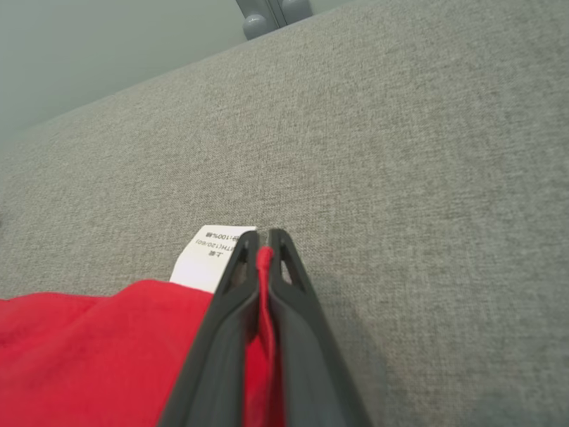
| the label seen at 212,256 or the surface at 452,386 farther away | the label seen at 212,256 |
| the surface at 360,276 camera range | 12 cm |
| range offset the surface at 311,47 behind the surface at 386,177 | 6 cm |
| the surface at 210,110 camera distance | 20 cm |
| viewer distance to the surface at 513,59 | 14 cm |
